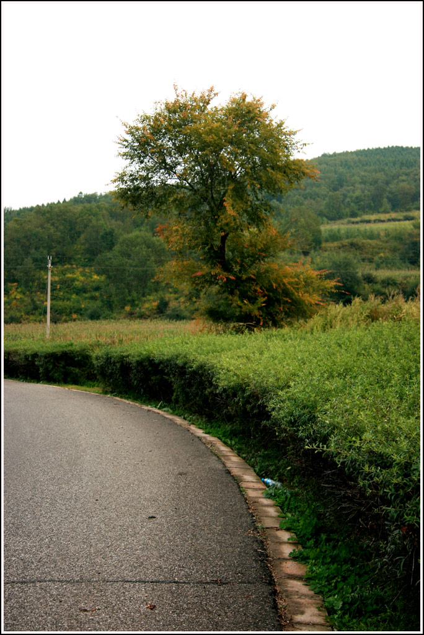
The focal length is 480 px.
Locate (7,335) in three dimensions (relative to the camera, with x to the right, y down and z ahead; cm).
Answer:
(-1290, 112, 3005)

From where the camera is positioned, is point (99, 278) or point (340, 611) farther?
point (99, 278)

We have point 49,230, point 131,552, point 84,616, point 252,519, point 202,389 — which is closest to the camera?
point 84,616

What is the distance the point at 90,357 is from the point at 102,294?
34706 millimetres

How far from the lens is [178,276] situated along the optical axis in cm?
1986

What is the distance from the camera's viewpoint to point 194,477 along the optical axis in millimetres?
5379

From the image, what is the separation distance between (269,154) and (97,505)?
55.1ft

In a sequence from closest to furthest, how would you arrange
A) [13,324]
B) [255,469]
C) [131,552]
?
[131,552]
[255,469]
[13,324]

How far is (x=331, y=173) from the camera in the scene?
5638 centimetres

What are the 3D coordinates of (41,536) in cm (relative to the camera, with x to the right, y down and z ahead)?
(-137, 175, 382)

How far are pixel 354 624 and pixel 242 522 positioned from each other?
1603mm

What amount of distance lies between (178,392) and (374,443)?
7.32 m

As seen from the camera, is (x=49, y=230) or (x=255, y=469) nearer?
(x=255, y=469)

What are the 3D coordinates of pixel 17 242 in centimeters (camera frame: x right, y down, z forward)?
(-1887, -723, 4606)

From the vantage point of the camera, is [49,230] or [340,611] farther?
[49,230]

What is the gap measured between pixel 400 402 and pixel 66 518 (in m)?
3.02

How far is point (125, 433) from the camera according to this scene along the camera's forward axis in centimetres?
804

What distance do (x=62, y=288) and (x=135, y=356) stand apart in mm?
36921

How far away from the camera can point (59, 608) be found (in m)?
2.74

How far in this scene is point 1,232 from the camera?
3.03 meters

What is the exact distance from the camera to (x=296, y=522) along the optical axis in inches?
158

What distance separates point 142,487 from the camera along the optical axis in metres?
5.09

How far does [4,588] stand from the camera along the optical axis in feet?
9.79
